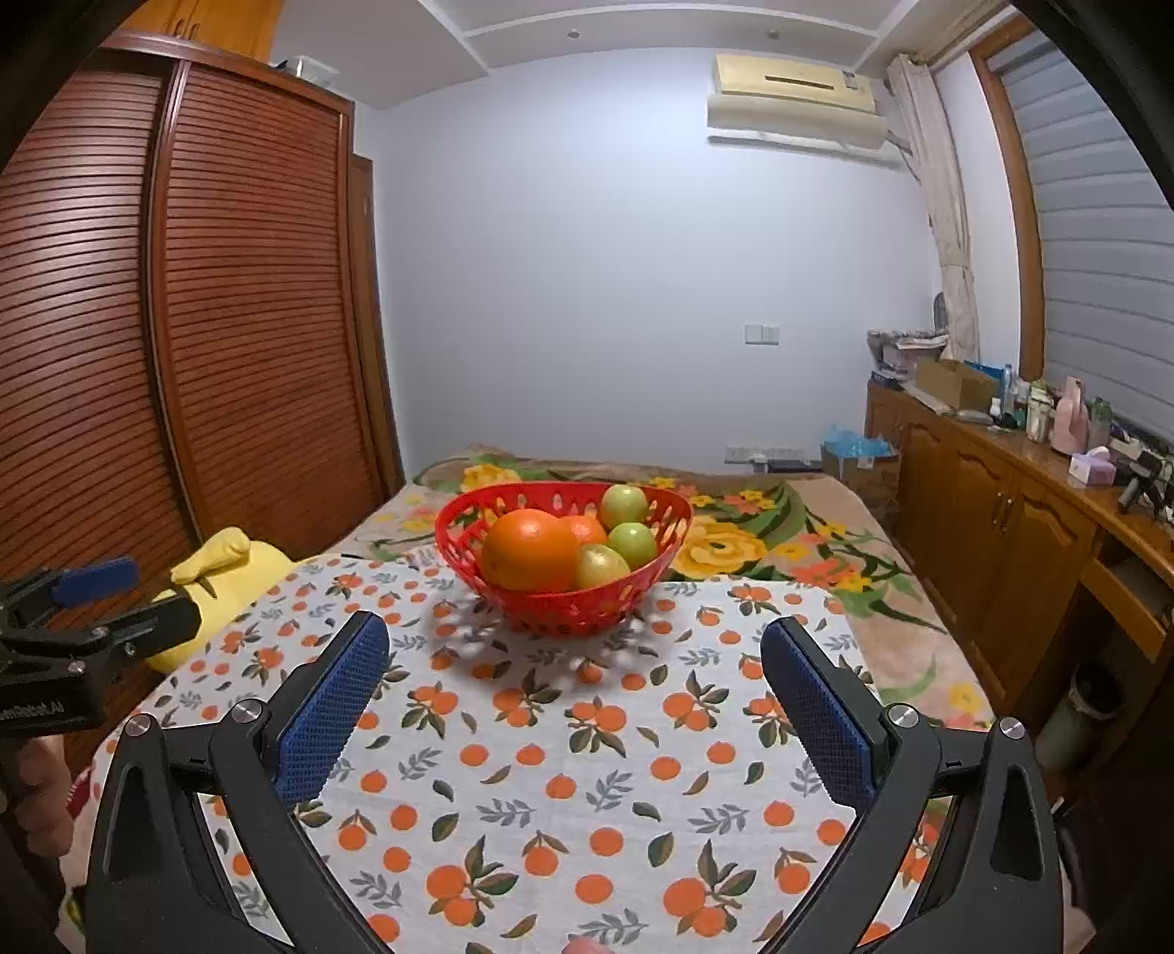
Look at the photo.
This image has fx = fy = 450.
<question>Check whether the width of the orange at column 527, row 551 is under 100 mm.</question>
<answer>yes</answer>
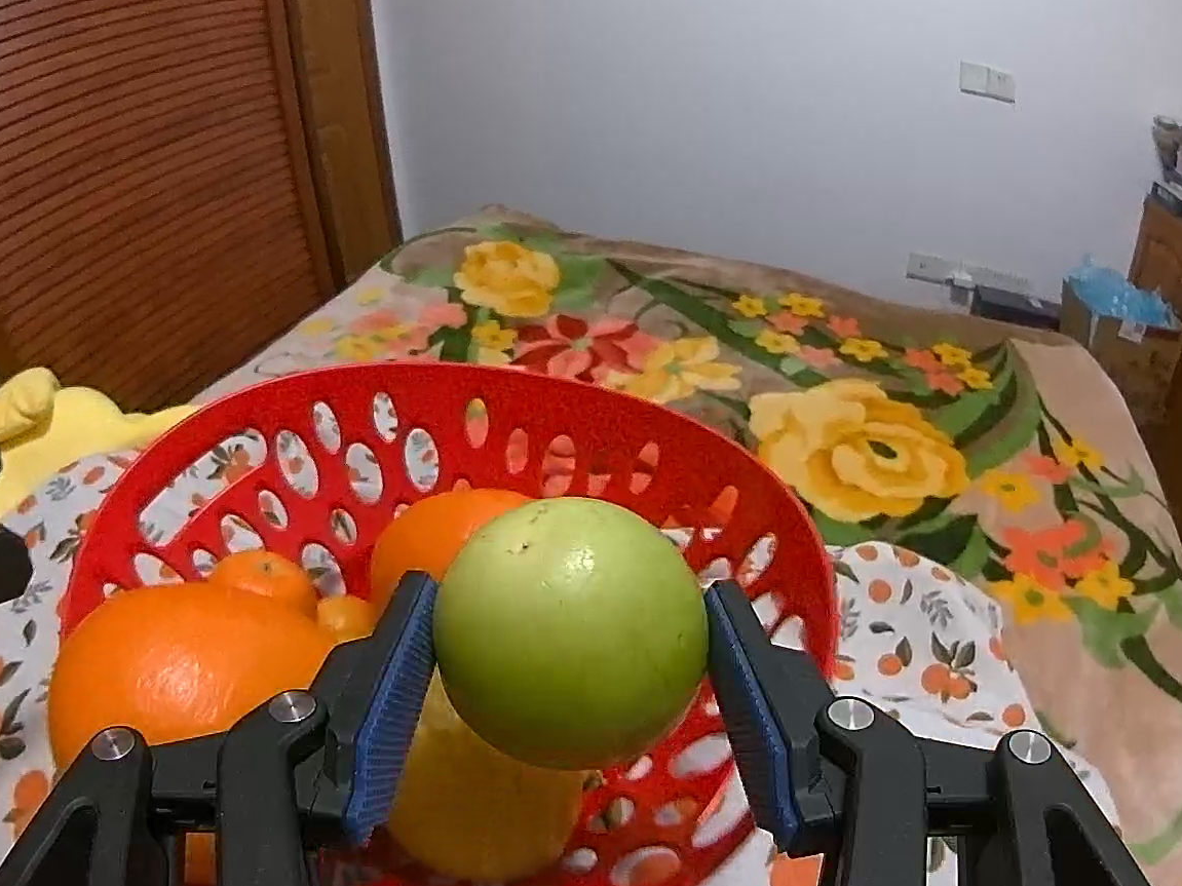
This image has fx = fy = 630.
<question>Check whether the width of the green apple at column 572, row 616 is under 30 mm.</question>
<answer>no</answer>
